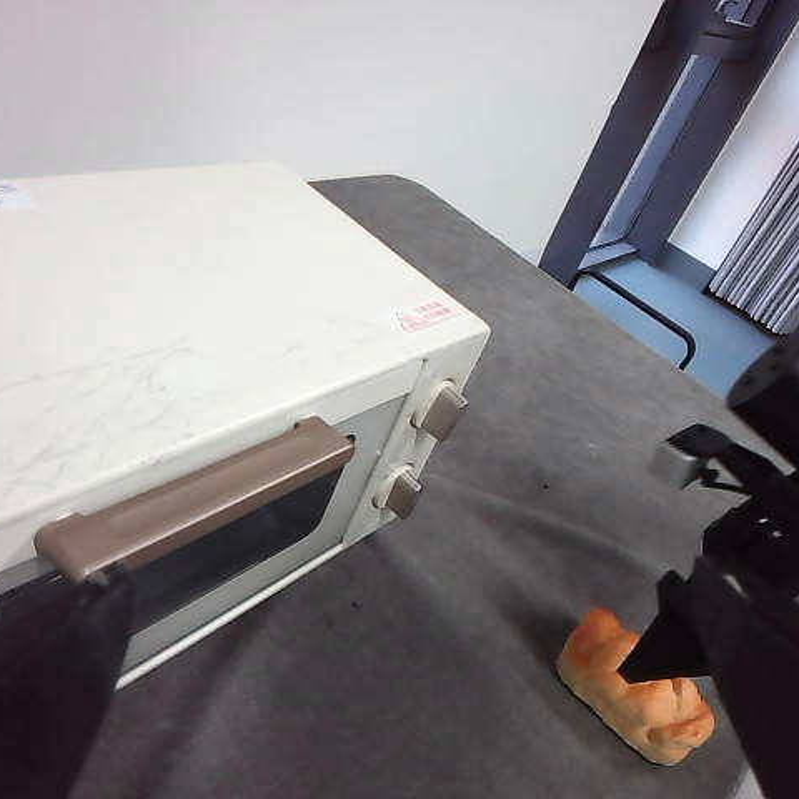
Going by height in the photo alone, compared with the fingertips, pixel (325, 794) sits lower.
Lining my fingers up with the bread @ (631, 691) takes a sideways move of 5.5 in to the right.
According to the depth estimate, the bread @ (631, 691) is 19.4 in from the camera.
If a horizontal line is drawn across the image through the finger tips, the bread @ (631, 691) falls below it.
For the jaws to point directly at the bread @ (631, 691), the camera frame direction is down.
